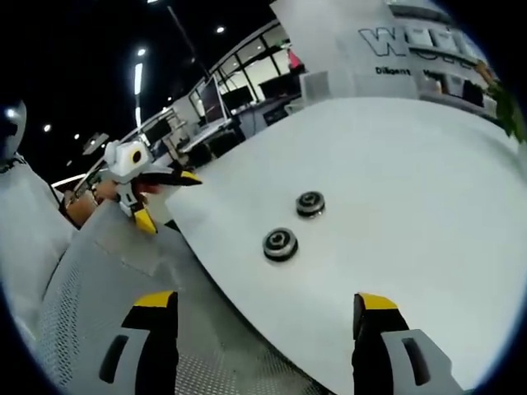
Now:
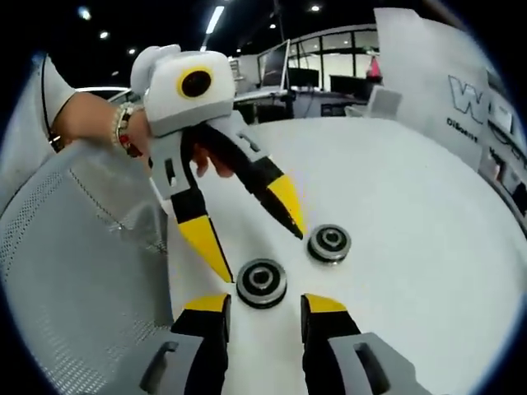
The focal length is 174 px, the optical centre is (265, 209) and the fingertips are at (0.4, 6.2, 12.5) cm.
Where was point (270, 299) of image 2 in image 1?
[288, 246]
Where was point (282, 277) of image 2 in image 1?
[290, 234]
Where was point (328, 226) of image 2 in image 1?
[303, 194]
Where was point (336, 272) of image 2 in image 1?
[323, 218]
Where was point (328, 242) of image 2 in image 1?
[307, 202]
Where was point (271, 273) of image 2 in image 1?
[282, 234]
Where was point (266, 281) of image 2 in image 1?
[281, 240]
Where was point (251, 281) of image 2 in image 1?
[272, 243]
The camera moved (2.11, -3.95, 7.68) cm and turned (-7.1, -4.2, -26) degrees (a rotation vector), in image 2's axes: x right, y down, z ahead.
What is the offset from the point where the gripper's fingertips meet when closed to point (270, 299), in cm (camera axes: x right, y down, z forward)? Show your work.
In image 1: (288, 246)
Lens distortion: too large to triangulate
Estimated depth: about 12.2 cm
Right of the camera: about 0.4 cm
Down from the camera: about 7.0 cm
From the fingertips = (right, down, depth) - fingertips = (0.4, 7.0, 12.2) - (0.4, 6.2, 12.5) = (0.0, 0.8, -0.3) cm
Between the fingers? yes
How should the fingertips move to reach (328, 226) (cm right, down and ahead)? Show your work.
In image 1: (303, 194)
Lens distortion: small
Corrected for the turn = (303, 194) rotated by (7.1, 4.2, 26) degrees = (324, 194)
Parallax in y = 194 - 226 = -32 px
Pixels from centre = 194 - 209 = -15 px
Depth = (focal length * move down - pixels from centre * move ahead) / parallax = (174 * (-3.95) - (-15) * 7.68) / (-32) = (-687.3 - (-115.2)) / (-32) = -572.1 / (-32) = 17.9 cm
Right of the camera: about 6.7 cm
Down from the camera: about 1.9 cm
From the fingertips = (right, down, depth) - fingertips = (6.7, 1.9, 17.9) - (0.4, 6.2, 12.5) = (6.3, -4.3, 5.4) cm
Between the fingers? no
